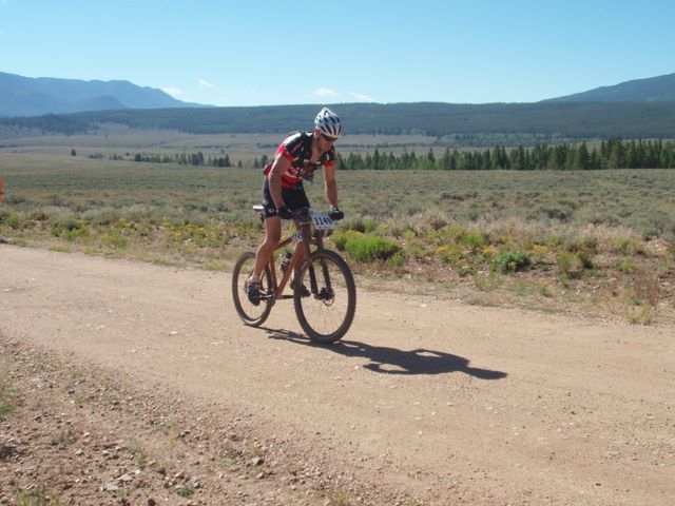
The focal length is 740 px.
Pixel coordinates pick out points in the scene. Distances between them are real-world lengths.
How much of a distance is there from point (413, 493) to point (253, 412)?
1.53m

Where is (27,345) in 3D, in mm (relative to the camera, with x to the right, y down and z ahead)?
(-2914, 869, 6980)

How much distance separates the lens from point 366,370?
5.92 meters

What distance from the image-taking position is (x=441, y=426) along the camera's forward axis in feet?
15.5

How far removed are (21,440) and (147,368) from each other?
1347 mm

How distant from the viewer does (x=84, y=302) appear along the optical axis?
876 cm

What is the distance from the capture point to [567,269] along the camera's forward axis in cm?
1089

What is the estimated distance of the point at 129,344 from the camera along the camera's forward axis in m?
6.94

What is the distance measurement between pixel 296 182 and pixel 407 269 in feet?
16.5

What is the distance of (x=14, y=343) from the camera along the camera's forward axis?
7.08 m

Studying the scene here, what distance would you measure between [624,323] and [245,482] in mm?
4726

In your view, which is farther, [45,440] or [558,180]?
[558,180]

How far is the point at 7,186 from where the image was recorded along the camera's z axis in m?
74.7

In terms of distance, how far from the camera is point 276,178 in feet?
21.6

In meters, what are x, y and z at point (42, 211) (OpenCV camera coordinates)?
(-8.94, -1.26, 22.48)

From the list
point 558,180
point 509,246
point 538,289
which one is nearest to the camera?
point 538,289

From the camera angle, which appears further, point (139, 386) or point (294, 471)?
point (139, 386)

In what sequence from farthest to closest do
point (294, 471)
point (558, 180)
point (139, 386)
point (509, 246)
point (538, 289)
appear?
point (558, 180) → point (509, 246) → point (538, 289) → point (139, 386) → point (294, 471)

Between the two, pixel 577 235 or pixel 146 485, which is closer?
pixel 146 485

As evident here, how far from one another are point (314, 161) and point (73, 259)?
7.00m

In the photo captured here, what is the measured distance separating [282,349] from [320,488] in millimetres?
2608

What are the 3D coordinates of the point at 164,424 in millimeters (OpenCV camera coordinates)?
(-1181, 1167, 5047)

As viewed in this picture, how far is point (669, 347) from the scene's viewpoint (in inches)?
255
